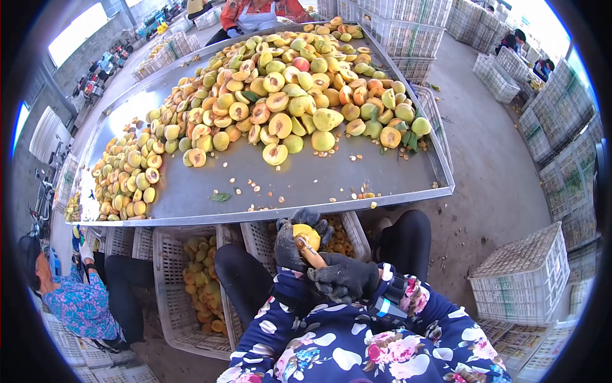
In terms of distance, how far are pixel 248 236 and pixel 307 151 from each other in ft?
1.08

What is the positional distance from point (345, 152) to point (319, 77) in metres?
0.29

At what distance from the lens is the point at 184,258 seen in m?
0.75

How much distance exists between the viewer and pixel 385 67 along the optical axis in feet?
2.23

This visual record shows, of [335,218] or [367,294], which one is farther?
[335,218]

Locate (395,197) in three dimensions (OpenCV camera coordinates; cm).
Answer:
(20.0, 1.9, 43.1)

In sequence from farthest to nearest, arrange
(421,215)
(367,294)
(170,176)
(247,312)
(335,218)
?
(335,218) > (170,176) > (421,215) > (247,312) > (367,294)

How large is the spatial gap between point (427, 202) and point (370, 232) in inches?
13.40

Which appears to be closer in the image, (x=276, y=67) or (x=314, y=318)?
(x=314, y=318)

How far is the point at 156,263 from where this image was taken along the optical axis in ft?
1.84

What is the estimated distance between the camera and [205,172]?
556 millimetres

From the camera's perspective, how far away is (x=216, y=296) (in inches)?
24.59

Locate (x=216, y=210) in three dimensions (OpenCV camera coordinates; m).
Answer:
(-0.262, 0.060, 0.502)

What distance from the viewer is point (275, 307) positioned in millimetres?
301

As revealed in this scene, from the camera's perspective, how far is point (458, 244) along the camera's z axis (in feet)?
2.50

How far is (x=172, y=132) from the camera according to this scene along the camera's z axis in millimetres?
571

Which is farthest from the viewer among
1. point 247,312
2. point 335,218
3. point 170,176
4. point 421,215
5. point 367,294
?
point 335,218

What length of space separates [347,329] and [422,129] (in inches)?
20.79

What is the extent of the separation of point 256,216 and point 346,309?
0.30 metres

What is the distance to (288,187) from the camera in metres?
0.52

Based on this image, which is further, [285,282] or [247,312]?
[247,312]

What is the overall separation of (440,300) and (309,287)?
255mm

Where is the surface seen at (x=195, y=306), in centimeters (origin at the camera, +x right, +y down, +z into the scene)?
(-54.5, 55.7, 69.0)
